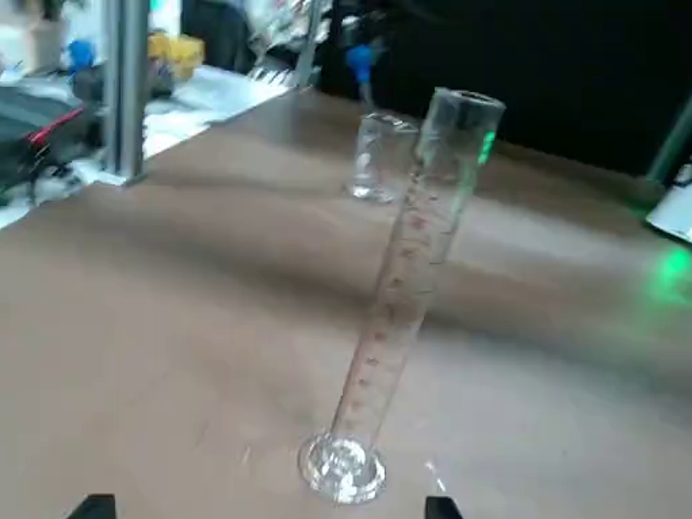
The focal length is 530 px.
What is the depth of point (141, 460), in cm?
33.0
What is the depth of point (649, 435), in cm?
46.5
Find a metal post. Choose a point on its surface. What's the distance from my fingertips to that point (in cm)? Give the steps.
Where the fingertips would meet: pixel (273, 503), depth ≈ 15.6 cm
Metal post: pixel (125, 83), depth ≈ 64.1 cm
Forward = object depth - fingertip depth = 64.1 - 15.6 = 48.5 cm
Right of the fingertips ≈ -20.9 cm
Down from the fingertips ≈ -35.7 cm
Total distance = √(forward² + right² + down²) = √(48.5² + (-20.9)² + (-35.7)²) = 63.7 cm
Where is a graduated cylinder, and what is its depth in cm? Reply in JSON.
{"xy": [398, 305], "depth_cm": 27.6}
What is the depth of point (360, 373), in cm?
30.9
